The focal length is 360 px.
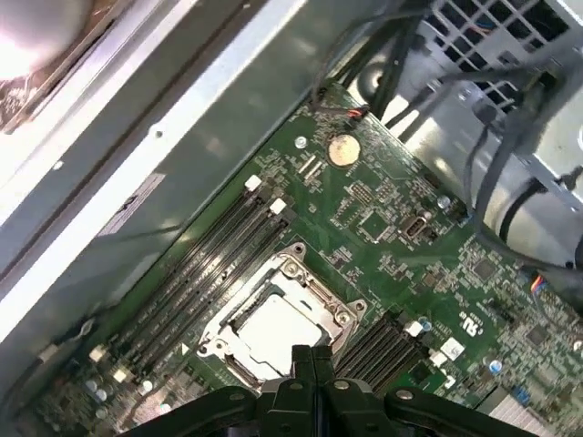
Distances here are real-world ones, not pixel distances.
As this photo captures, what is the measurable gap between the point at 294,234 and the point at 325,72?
0.10m

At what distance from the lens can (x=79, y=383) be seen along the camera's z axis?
246 mm

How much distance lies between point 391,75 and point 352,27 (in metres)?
0.06

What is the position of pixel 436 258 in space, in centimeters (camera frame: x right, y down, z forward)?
(9.7, 2.3, 23.8)

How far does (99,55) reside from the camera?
10.08 inches

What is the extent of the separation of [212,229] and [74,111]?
13.8 centimetres

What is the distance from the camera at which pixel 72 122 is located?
26.0cm

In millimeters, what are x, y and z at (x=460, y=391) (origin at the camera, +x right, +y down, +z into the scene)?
(117, 115, 244)

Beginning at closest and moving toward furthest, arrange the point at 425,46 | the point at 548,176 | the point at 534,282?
the point at 548,176 < the point at 534,282 < the point at 425,46

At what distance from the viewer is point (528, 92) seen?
0.549 feet

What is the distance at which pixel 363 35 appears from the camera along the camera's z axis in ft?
0.76

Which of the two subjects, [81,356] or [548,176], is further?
[81,356]

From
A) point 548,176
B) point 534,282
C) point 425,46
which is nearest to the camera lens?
point 548,176

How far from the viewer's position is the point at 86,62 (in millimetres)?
256

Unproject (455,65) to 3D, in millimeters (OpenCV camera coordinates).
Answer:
(109, -103, 235)

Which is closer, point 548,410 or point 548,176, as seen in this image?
point 548,176

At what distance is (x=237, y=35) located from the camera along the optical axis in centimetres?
8.5

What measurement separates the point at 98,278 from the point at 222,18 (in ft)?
0.44

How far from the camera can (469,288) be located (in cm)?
24.0

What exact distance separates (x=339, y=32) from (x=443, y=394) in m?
0.24

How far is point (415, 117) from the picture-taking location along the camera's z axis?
24.7cm

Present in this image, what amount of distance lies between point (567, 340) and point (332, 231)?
0.577ft

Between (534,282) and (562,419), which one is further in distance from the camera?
(562,419)
